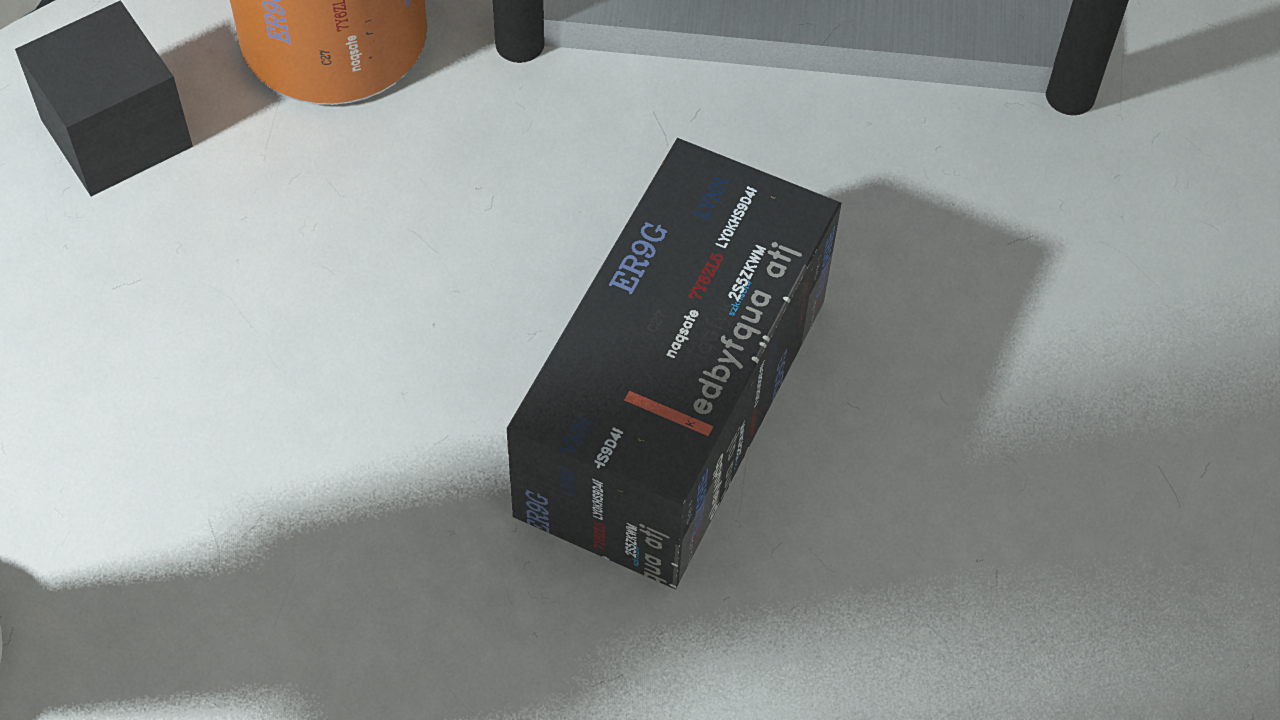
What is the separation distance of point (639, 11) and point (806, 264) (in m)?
0.17

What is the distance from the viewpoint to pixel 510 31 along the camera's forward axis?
31.89 inches

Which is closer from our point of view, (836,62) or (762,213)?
(762,213)

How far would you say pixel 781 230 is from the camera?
708 mm

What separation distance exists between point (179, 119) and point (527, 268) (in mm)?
143

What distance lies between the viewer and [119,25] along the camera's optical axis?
2.547ft

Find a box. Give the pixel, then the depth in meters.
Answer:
(671, 362), 0.681 meters

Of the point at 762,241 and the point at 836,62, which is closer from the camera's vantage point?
the point at 762,241

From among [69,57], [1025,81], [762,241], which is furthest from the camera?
[1025,81]

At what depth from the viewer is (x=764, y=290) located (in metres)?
0.70

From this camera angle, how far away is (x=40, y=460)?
731mm

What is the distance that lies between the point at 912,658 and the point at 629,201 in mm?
208

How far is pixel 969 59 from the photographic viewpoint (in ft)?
2.66

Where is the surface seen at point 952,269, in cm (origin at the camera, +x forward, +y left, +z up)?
(78.0, -11.7, 3.4)

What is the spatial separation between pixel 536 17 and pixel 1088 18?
20.9cm

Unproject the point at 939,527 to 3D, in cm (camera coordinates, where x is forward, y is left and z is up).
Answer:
(72.5, -10.4, -5.8)

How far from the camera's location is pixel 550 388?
67.5cm

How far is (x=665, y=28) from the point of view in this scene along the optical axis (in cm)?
81.6
